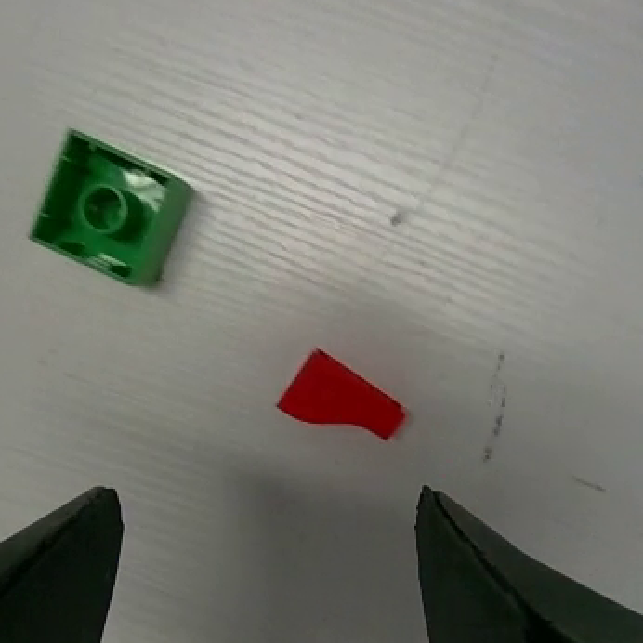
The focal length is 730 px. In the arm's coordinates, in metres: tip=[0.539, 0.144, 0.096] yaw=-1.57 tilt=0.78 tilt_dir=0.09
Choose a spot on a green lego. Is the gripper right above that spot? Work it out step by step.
Green lego: pixel (114, 210)
Where the gripper would land: (300, 451)
Offset right in the picture ≈ -0.051 m
Offset up in the picture ≈ 0.070 m
Picture right, in the arm's axes = (cos(yaw), sin(yaw)) = (cos(-1.57), sin(-1.57)) = (0.001, -1.000)
Picture up, in the arm's axes = (-sin(yaw), cos(yaw)) = (1.000, 0.001)
Move = offset right * picture right + offset up * picture up = -0.051 * (0.001, -1.000) + 0.070 * (1.000, 0.001) = (0.070, 0.051) m
New position = tip + move = (0.539, 0.144) + (0.070, 0.051) = (0.609, 0.195) m
Length of the move = sqrt(0.070^2 + 0.051^2) = 0.087 m
Lined up (within 0.02 m)? 0.087 >= 0.02, so no
